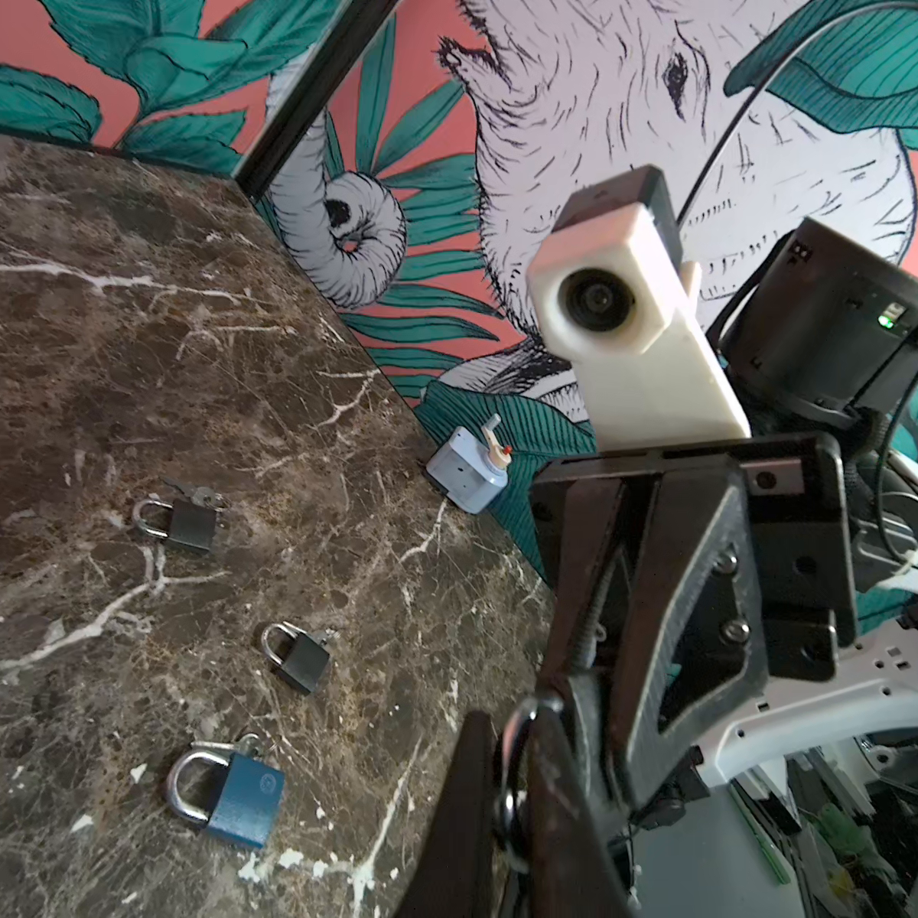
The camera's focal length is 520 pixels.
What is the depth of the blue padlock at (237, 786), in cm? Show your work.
True span ≈ 6.2 cm
Opposite edges: (179, 757), (278, 806)
Apparent span = √((278 - 179)² + (806 - 757)²) = 110 px
Depth = focal length × true span / apparent span = 520 × 6.2 / 110 = 29.3 cm
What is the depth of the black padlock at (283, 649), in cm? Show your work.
True span ≈ 5.0 cm
Opposite edges: (261, 634), (321, 674)
Apparent span = √((321 - 261)² + (674 - 634)²) = 72 px
Depth = focal length × true span / apparent span = 520 × 5.0 / 72 = 36.1 cm
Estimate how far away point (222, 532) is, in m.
0.388
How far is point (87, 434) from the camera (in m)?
0.351
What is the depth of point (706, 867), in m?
0.625
